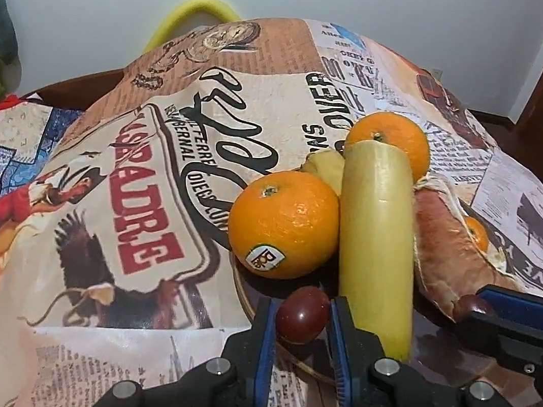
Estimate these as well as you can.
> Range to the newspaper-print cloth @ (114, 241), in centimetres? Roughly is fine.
17 centimetres
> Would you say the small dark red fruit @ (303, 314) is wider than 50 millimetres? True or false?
false
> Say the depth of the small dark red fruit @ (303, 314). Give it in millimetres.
116 millimetres
